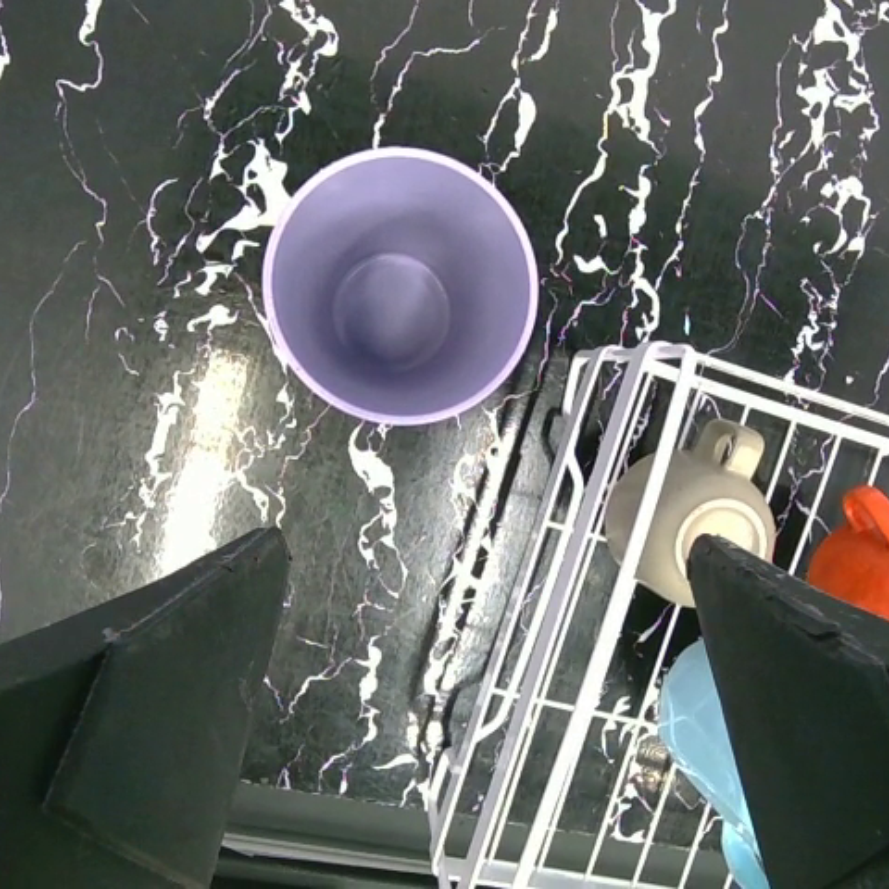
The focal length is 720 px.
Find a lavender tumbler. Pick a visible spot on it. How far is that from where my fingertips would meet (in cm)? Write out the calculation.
Where the fingertips would meet: pixel (491, 545), depth ≈ 14.9 cm
Lavender tumbler: pixel (399, 284), depth ≈ 35.2 cm
Forward = object depth - fingertip depth = 35.2 - 14.9 = 20.3 cm
Right of the fingertips ≈ -4.8 cm
Down from the fingertips ≈ -10.1 cm
Straight-line distance = √(forward² + right² + down²) = √(20.3² + (-4.8)² + (-10.1)²) = 23.2 cm
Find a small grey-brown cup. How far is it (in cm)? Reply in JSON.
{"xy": [693, 510], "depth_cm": 28.9}
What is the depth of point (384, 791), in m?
0.38
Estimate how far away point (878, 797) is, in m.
0.08
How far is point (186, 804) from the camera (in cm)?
10.1
